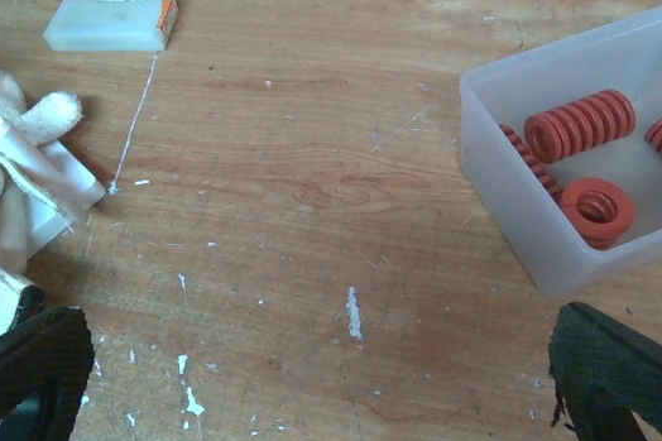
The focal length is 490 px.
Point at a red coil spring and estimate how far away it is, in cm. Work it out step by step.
Position in the image: (601, 118)
Edges: (572, 102), (588, 149)
Size in the image = √((588 - 572)² + (149 - 102)²) = 50 px
Physical size ≈ 2.8 cm
Depth = focal length · physical size / size in the image = 490 · 2.8 / 50 = 27.4 cm
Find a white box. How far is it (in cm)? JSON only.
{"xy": [657, 54], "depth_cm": 28.2}
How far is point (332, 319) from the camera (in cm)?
25.3
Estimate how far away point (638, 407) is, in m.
0.070
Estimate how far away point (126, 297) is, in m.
0.270
